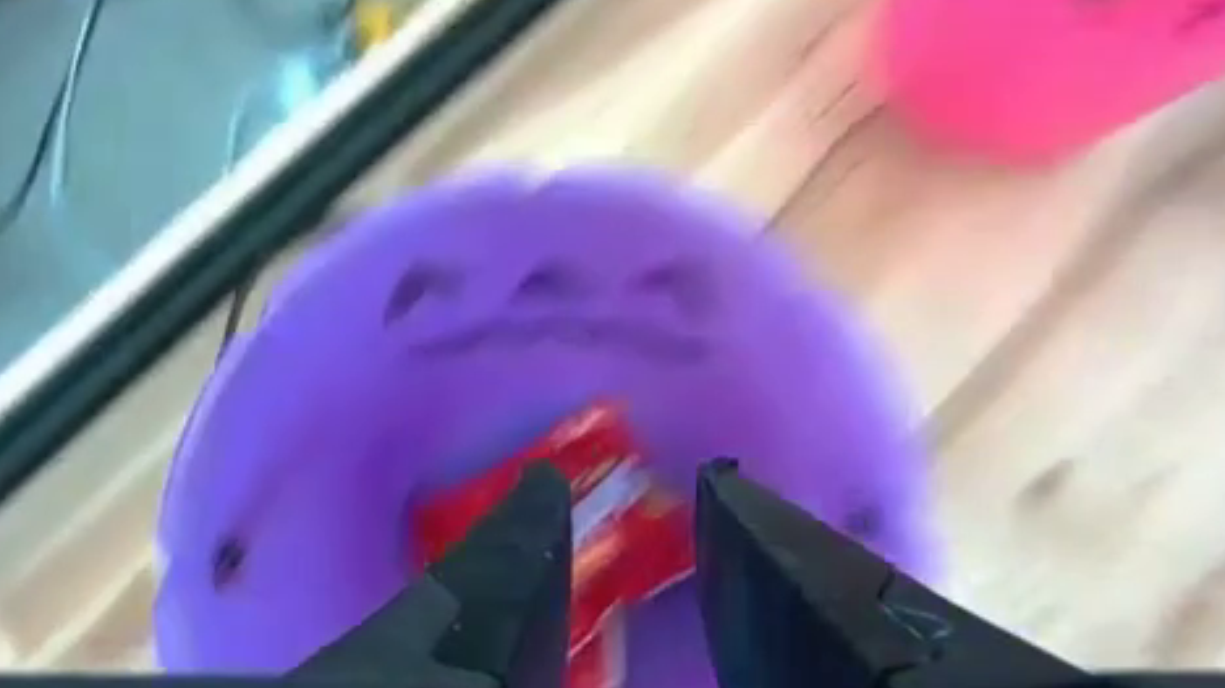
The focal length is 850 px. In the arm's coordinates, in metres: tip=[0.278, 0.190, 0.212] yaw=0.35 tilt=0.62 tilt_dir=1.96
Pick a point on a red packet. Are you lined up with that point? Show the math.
Red packet: at (634, 529)
Going straight down, the gripper lands at: (606, 553)
Offset right in the image: about 0.010 m
Offset up in the image: about 0.008 m
Image right, in the arm's axes = (cos(yaw), sin(yaw)) = (cos(0.35), sin(0.35)) = (0.939, 0.343)
Image up, in the arm's axes = (-sin(yaw), cos(yaw)) = (-0.343, 0.939)
Move = offset right * image right + offset up * image up = 0.010 * (0.939, 0.343) + 0.008 * (-0.343, 0.939) = (0.007, 0.011) m
Target = tip + move = (0.278, 0.190) + (0.007, 0.011) = (0.285, 0.201) m
Length of the move = sqrt(0.007^2 + 0.011^2) = 0.013 m
Lined up (within 0.02 m)? 0.013 < 0.02, so yes
